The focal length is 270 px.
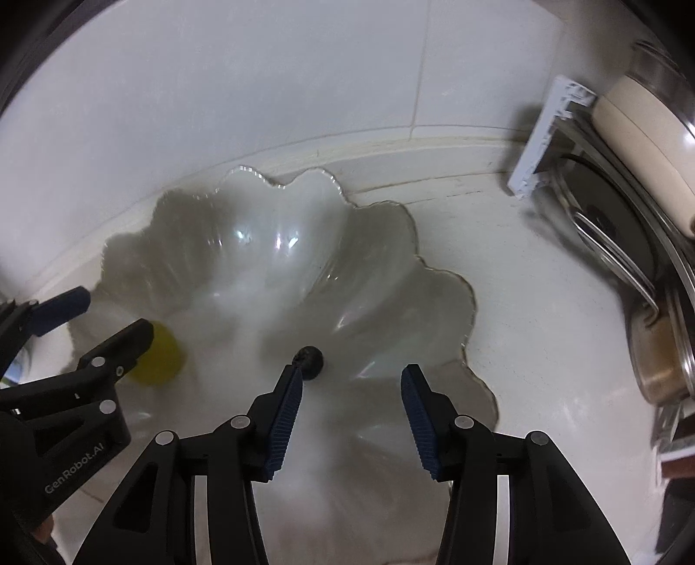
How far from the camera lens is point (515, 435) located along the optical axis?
0.154m

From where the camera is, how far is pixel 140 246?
159 mm

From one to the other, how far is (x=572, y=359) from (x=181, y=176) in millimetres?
385

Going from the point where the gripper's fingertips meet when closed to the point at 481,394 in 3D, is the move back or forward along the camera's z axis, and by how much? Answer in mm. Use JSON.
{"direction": "back", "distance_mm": 22}

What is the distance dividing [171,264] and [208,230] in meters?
0.042

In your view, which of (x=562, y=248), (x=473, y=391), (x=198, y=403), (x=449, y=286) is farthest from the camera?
(x=562, y=248)

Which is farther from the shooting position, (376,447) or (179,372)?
(179,372)

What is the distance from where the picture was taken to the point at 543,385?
170 millimetres

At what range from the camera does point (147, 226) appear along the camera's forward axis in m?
0.160

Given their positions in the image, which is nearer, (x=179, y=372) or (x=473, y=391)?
(x=473, y=391)

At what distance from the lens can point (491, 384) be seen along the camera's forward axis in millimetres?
173

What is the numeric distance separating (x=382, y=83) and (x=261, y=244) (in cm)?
16.8

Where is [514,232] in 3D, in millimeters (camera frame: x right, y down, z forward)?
(173, -71, 241)

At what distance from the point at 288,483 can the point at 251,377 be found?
0.075 metres

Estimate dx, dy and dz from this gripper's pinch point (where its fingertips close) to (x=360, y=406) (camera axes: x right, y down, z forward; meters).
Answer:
(0.004, 0.029, 0.026)

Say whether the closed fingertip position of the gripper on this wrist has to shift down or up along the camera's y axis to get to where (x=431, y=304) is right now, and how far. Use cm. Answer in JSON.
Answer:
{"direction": "up", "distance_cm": 3.4}

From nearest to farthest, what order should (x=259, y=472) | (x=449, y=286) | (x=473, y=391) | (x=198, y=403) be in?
(x=259, y=472)
(x=473, y=391)
(x=449, y=286)
(x=198, y=403)

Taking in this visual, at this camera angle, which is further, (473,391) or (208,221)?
(208,221)

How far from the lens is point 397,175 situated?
0.830ft

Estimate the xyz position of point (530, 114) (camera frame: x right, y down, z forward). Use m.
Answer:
(0.224, -0.230, 0.218)

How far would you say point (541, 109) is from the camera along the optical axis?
0.686 ft

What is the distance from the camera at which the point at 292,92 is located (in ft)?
0.514

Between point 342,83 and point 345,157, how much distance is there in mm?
72

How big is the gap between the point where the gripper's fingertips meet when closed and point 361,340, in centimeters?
4.2

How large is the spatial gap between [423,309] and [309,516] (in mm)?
146

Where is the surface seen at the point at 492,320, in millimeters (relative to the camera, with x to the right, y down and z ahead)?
(115, 18, 196)

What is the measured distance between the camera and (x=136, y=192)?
6.57 inches
